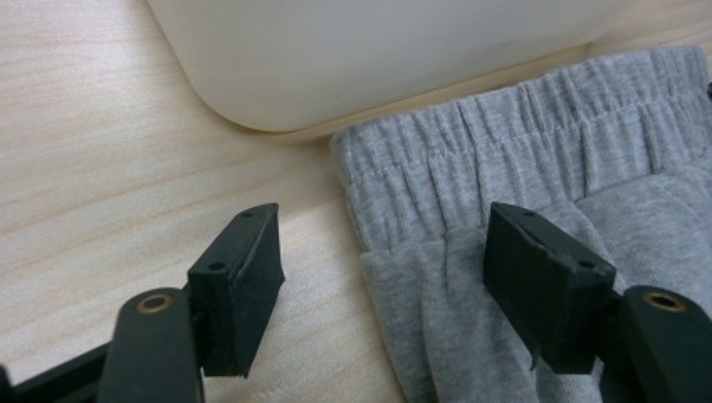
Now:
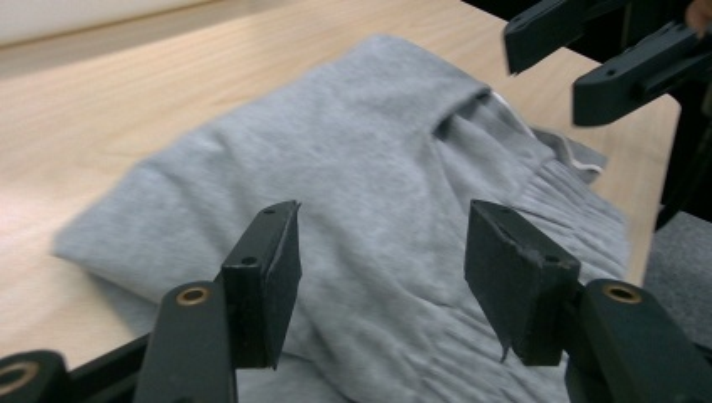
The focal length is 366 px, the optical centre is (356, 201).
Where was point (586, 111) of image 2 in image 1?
moved
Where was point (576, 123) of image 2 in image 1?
moved
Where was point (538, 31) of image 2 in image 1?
moved
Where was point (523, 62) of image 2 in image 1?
moved
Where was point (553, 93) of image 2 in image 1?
out of view
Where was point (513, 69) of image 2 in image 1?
moved
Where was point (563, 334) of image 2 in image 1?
on the gripper
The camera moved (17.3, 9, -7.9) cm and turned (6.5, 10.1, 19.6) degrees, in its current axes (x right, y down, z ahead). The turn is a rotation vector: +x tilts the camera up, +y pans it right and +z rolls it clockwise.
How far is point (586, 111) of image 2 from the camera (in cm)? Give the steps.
In image 1: it moved, so can't triangulate
Depth by eye ≈ 14.0 cm
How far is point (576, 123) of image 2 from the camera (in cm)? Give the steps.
In image 1: it moved, so can't triangulate
Depth by eye ≈ 14.5 cm
